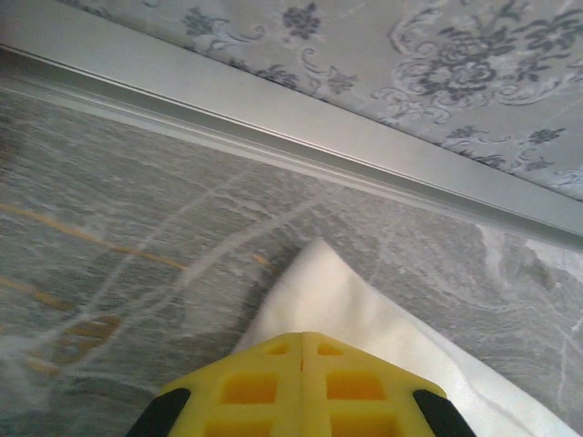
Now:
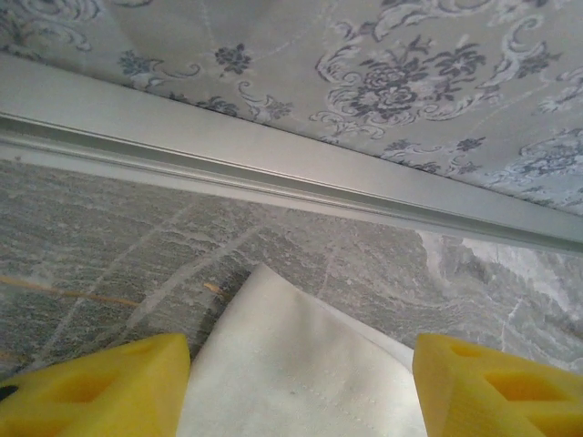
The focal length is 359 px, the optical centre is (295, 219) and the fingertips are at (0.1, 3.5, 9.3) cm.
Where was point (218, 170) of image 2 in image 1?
[273, 143]
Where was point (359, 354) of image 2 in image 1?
[413, 348]
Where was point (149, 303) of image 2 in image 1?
[197, 268]
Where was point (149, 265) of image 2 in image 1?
[199, 229]
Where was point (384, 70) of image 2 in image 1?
[465, 41]
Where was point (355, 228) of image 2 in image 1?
[413, 215]
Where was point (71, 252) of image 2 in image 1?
[124, 207]
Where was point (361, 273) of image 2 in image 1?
[415, 263]
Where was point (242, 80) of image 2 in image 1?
[307, 47]
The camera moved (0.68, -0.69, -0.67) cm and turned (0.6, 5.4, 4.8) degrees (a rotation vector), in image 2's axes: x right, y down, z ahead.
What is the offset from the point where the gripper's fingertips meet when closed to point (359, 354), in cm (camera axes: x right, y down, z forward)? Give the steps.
Match in image 1: (413, 348)
Lens distortion: small
Without the rotation = (413, 348) rotated by (-0.6, -5.4, -4.8) degrees = (387, 340)
Parallax in x = 387 - 359 = 28 px
Pixels from centre = 387 - 295 = 92 px
Depth = (focal length · move right - pixels from centre · move ahead) / parallax = (359 · 0.68 - 92 · (-0.67)) / 28 = (244.12 - (-61.64)) / 28 = 305.76 / 28 = 10.9 cm
Right of the camera = (x - centre x) · depth / focal length = (359 - 295) · 10.9 / 359 = 1.9 cm
Down from the camera = (y - centre y) · depth / focal length = (354 - 219) · 10.9 / 359 = 4.1 cm
Offset = (right, down, depth) - fingertips = (1.9, 4.1, 10.9) - (0.1, 3.5, 9.3) = (1.8, 0.6, 1.6) cm
Would closing now pinch that exact spot? maybe
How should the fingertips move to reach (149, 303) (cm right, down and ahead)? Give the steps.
Match in image 1: (197, 268)
Lens distortion: small
Without the rotation = (197, 268) rotated by (-0.6, -5.4, -4.8) degrees = (164, 283)
Parallax in y = 283 - 303 = -20 px
Pixels from centre = 283 - 219 = 64 px
Depth = (focal length · move down - pixels from centre · move ahead) / parallax = (359 · (-0.69) - 64 · (-0.67)) / (-20) = (-247.71 - (-42.88)) / (-20) = -204.83 / (-20) = 10.2 cm
Right of the camera = (x - centre x) · depth / focal length = (149 - 295) · 10.2 / 359 = -4.1 cm
Down from the camera = (y - centre y) · depth / focal length = (303 - 219) · 10.2 / 359 = 2.4 cm
Offset = (right, down, depth) - fingertips = (-4.1, 2.4, 10.2) - (0.1, 3.5, 9.3) = (-4.2, -1.1, 0.9) cm
Would closing now pinch that exact spot? maybe
